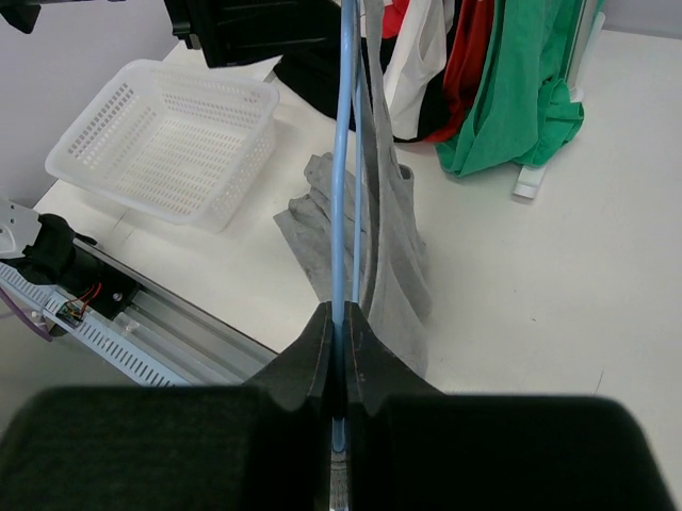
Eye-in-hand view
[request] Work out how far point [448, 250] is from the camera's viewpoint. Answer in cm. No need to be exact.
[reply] 57 cm.
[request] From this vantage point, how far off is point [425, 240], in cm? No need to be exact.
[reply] 58 cm.
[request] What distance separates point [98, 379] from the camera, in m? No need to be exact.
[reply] 0.60 m.
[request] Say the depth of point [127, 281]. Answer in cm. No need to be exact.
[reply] 65 cm.
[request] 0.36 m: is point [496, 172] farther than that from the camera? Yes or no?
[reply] Yes.
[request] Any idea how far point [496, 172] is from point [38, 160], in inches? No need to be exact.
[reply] 34 in.
